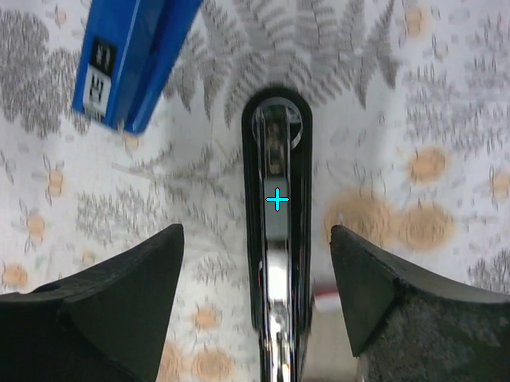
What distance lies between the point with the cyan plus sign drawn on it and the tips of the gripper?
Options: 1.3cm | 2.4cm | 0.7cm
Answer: 2.4cm
